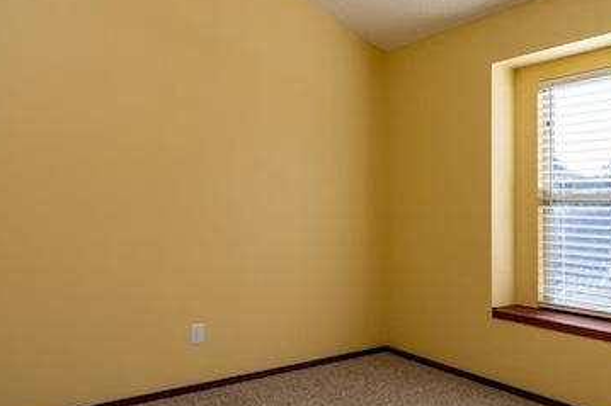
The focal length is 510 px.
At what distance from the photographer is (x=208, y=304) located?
10.5 feet

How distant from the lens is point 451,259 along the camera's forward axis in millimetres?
3693

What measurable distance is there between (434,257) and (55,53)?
286 cm

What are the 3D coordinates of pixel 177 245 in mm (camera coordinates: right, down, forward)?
(-805, 267, 3079)

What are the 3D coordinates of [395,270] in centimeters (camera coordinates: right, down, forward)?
(70, 55, 415)

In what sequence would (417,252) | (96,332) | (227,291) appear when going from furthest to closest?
(417,252) → (227,291) → (96,332)

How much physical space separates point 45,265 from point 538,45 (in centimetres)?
311

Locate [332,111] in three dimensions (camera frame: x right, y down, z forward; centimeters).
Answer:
(19, -70, 392)

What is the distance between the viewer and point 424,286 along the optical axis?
153 inches

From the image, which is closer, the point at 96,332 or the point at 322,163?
the point at 96,332

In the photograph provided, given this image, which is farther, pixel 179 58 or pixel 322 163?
pixel 322 163

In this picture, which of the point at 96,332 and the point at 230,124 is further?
the point at 230,124

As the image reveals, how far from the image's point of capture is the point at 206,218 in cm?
322

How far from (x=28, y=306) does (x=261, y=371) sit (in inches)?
63.0

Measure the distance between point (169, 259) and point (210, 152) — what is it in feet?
2.43

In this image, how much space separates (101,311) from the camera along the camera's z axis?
2768 millimetres

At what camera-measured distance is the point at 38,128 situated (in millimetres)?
2575

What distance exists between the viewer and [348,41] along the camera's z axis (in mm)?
4017

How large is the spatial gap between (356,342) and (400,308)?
0.44 m

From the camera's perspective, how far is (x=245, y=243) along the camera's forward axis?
11.2ft

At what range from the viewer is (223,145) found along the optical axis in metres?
3.31

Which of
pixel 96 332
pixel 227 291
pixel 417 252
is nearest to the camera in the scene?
pixel 96 332

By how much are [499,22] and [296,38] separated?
133 centimetres
